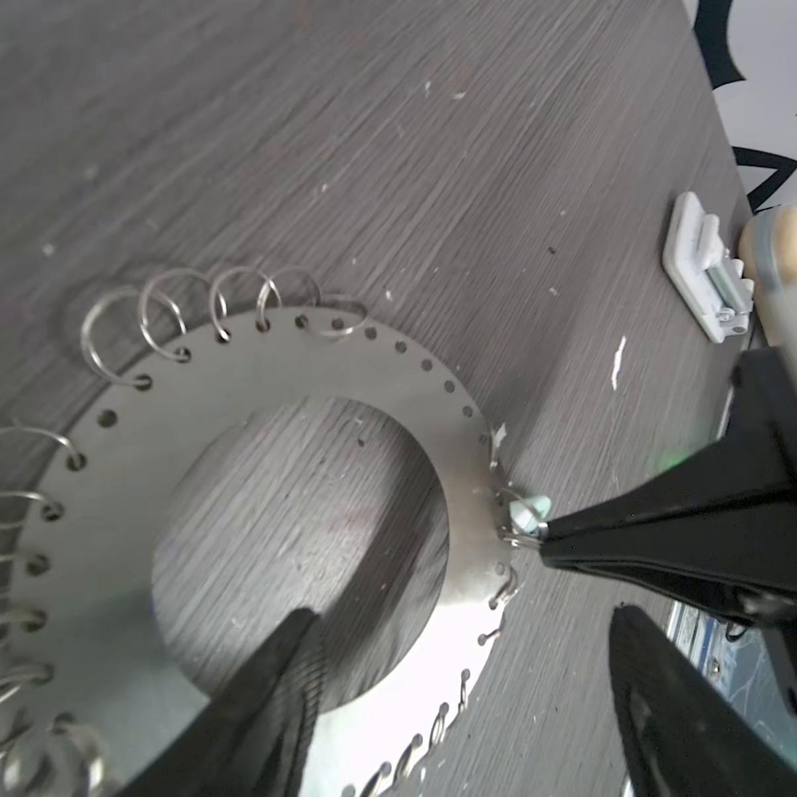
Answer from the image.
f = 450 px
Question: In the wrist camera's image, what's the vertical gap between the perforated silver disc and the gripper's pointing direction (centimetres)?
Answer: 3.0cm down in the wrist view.

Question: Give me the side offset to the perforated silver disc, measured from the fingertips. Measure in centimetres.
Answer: About 8.8cm to the left, I think.

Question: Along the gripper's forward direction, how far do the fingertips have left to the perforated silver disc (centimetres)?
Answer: 1.0cm or so.

